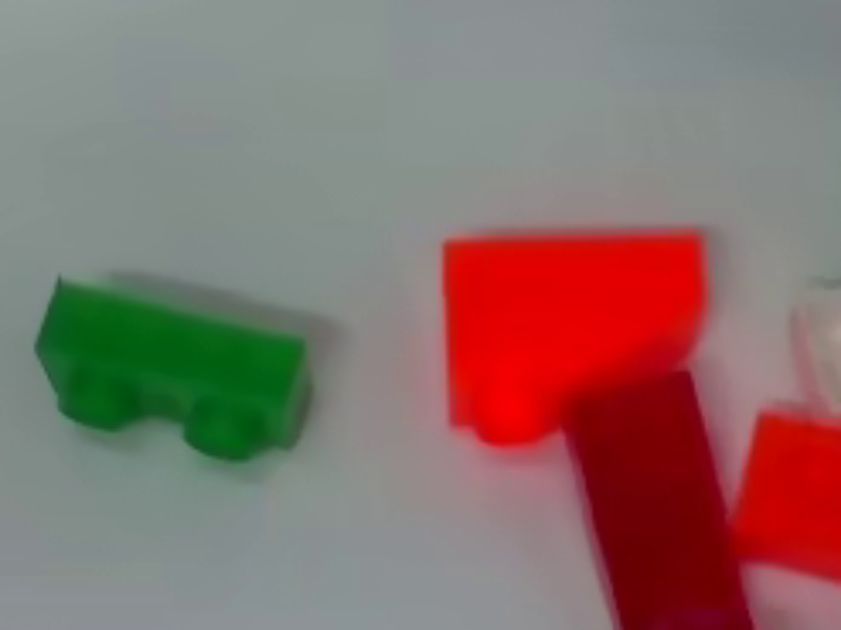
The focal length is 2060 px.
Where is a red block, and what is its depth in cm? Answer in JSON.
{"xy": [560, 318], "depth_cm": 25.4}
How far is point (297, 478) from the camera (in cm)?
25.6
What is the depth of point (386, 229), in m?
0.270
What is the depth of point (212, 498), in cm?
25.5
